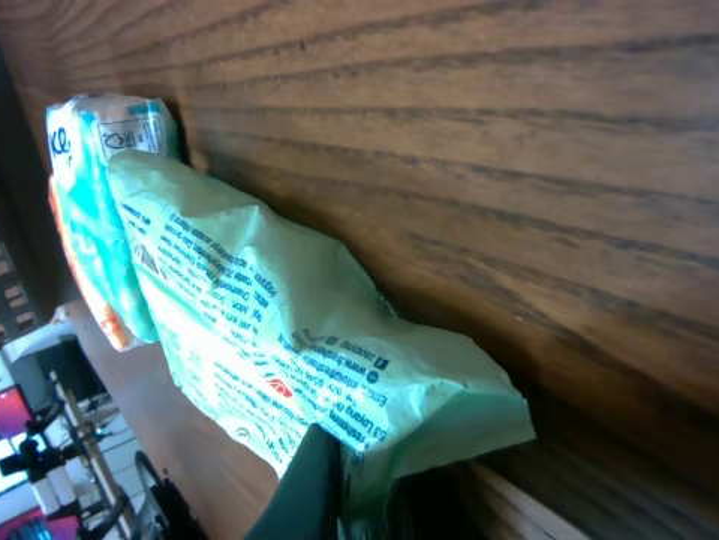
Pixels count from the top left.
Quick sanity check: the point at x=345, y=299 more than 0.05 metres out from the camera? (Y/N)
Y

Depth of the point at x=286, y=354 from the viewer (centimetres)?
Somewhere near 8.5 centimetres.

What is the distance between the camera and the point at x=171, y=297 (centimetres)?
Roughly 11.8 centimetres from the viewpoint.

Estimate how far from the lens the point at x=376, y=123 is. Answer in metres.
Roughly 0.082 metres.

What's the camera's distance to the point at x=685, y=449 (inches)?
Estimated at 2.3 inches.

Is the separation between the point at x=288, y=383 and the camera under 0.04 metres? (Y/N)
N

